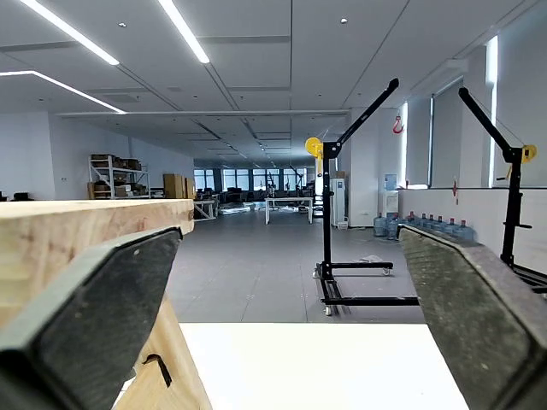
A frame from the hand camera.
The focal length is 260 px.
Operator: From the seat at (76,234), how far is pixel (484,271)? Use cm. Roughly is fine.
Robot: About 13 cm.
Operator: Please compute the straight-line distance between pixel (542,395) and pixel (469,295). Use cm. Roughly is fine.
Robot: That's roughly 2 cm.
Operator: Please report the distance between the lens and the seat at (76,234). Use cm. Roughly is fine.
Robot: About 10 cm from the camera.
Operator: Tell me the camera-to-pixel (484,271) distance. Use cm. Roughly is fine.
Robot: 6 cm, roughly.
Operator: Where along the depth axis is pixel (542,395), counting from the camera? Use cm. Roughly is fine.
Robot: Roughly 4 cm.
